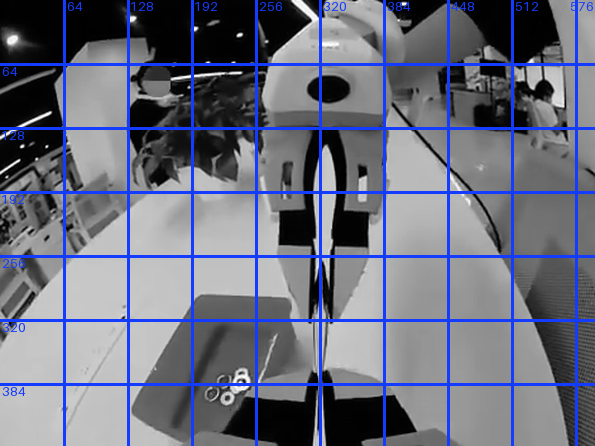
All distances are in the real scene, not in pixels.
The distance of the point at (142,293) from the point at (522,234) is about 0.647 m.
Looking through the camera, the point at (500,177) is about 2.403 m away.
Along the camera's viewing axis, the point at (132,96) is 2.554 m out.
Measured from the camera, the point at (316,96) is 0.134 m away.
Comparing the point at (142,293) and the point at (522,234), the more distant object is the point at (142,293).
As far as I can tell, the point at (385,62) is 0.137 m from the camera.
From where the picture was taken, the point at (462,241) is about 0.347 m away.
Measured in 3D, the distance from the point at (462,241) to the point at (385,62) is 0.313 m.
